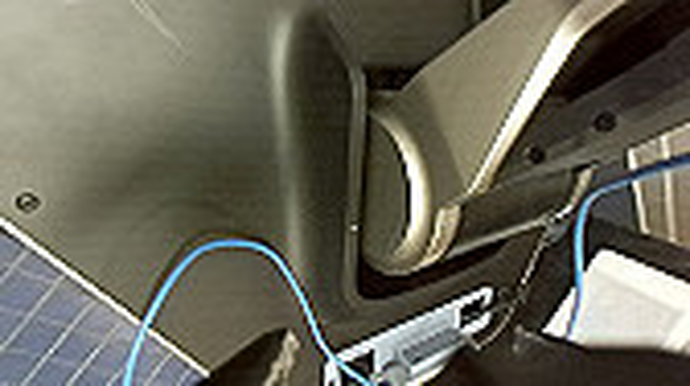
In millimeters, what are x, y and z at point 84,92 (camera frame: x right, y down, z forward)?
(-130, -56, 186)

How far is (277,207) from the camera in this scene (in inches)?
9.98

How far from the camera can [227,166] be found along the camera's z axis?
0.230m

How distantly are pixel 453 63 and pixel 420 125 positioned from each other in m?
0.036

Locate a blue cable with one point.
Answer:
[264, 248]

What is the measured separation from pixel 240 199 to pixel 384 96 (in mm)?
113

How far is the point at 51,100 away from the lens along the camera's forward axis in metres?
0.179

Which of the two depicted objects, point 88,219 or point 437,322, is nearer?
point 88,219

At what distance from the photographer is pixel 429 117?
20.4 cm

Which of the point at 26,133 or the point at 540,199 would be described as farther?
the point at 540,199

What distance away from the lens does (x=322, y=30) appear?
0.222 m

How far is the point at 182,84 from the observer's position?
8.18 inches

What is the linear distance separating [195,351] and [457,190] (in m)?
0.199

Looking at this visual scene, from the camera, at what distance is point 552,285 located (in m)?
0.914

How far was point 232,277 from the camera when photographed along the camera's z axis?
24.8 cm

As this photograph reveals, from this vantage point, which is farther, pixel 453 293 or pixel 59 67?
pixel 453 293

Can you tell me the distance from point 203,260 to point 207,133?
80mm

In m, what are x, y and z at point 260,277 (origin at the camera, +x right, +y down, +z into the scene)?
(-0.056, 0.052, 0.260)
